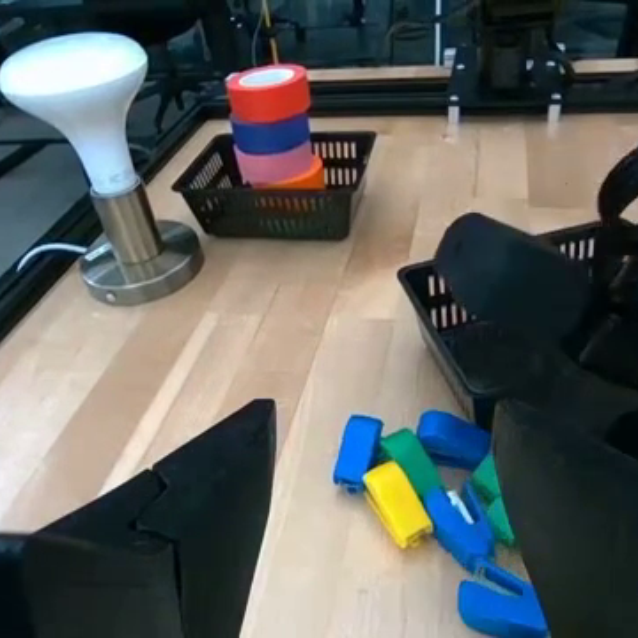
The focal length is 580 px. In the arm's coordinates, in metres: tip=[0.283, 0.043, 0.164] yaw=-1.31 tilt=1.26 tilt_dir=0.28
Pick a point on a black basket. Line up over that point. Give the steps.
Black basket: at (240, 211)
Where the gripper would land: below the picture
Error right in the picture ~ -0.098 m
Error up in the picture ~ 0.368 m
Picture right, in the arm's axes = (cos(yaw), sin(yaw)) = (cos(-1.31), sin(-1.31)) = (0.258, -0.966)
Picture up, in the arm's axes = (-sin(yaw), cos(yaw)) = (0.966, 0.258)
Move = error right * picture right + error up * picture up = -0.098 * (0.258, -0.966) + 0.368 * (0.966, 0.258) = (0.330, 0.190) m
New position = tip + move = (0.283, 0.043) + (0.330, 0.190) = (0.613, 0.233) m
Distance to move = sqrt(0.330**2 + 0.190**2) = 0.381 m
Lined up before the move (within 0.02 m)? 0.381 >= 0.02, so no
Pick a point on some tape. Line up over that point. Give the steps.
Tape: at (266, 89)
Where the gripper would land: below the picture
Error right in the picture ~ -0.060 m
Error up in the picture ~ 0.371 m
Picture right, in the arm's axes = (cos(yaw), sin(yaw)) = (cos(-1.31), sin(-1.31)) = (0.258, -0.966)
Picture up, in the arm's axes = (-sin(yaw), cos(yaw)) = (0.966, 0.258)
Move = error right * picture right + error up * picture up = -0.060 * (0.258, -0.966) + 0.371 * (0.966, 0.258) = (0.343, 0.154) m
New position = tip + move = (0.283, 0.043) + (0.343, 0.154) = (0.626, 0.197) m
Distance to move = sqrt(0.343**2 + 0.154**2) = 0.376 m
Lined up before the move (within 0.02 m)? 0.376 >= 0.02, so no
